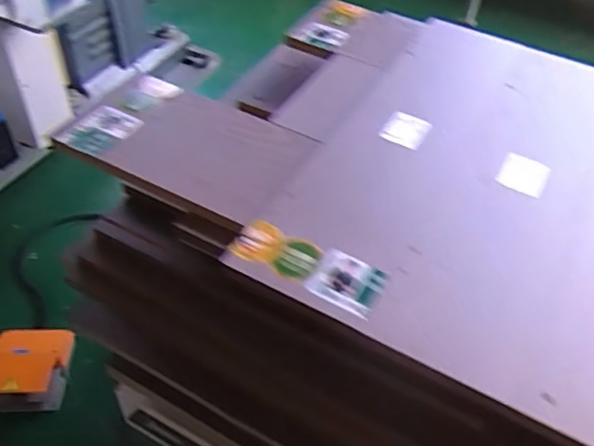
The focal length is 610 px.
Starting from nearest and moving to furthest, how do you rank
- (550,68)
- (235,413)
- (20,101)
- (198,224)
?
1. (198,224)
2. (235,413)
3. (550,68)
4. (20,101)

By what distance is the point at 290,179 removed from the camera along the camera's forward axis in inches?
27.76

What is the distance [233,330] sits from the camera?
2.412ft

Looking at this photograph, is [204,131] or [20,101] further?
[20,101]

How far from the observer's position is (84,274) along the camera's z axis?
2.599 feet

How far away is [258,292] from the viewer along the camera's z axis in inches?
28.25

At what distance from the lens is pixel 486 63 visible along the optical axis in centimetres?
90.3

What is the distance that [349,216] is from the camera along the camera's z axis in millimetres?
656

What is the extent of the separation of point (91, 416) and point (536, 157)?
4.273ft

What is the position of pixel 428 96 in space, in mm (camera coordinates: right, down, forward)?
(178, -172, 821)

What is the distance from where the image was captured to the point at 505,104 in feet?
2.685

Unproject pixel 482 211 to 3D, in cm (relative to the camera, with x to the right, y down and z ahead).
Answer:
(20.7, -1.3, 67.7)

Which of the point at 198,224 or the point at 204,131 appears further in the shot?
the point at 204,131

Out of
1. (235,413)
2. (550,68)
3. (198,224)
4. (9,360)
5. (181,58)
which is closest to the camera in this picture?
(198,224)

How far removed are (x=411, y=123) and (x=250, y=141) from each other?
0.692 feet

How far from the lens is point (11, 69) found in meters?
1.166

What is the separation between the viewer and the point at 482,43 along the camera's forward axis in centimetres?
96.3

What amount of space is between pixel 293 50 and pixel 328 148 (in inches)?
13.90

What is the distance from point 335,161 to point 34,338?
122.9cm

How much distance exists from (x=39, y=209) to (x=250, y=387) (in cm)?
145.4

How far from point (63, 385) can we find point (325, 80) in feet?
3.725

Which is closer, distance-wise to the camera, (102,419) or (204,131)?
(204,131)

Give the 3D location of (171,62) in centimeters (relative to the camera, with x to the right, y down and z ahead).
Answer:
(-37.6, -47.9, 180.9)
